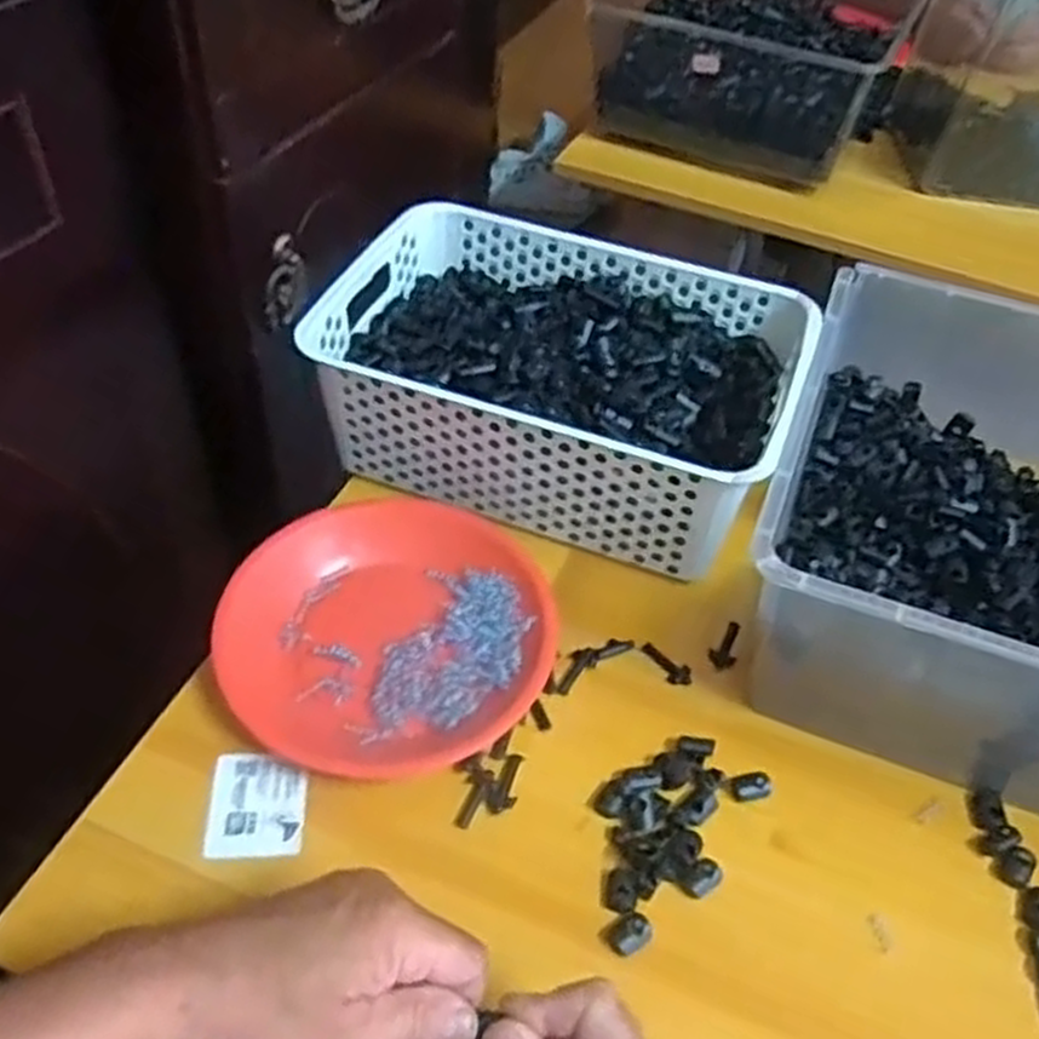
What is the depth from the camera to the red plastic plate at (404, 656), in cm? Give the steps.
Edge pixels: (210, 639), (557, 639)
True span parallel to the image plane ≈ 20.6 cm
Span in pixels = 557 - 210 = 347 px
Focal length ≈ 970 px
Depth = focal length · true span / span in pixels = 970 · 20.6 / 347 = 57.6 cm
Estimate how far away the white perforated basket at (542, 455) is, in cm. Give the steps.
Edge pixels: (307, 310), (778, 462)
True span parallel to the image plane ≈ 34.2 cm
Span in pixels = √((778 - 307)² + (462 - 310)²) = 495 px
Depth = focal length · true span / span in pixels = 970 · 34.2 / 495 = 67.0 cm
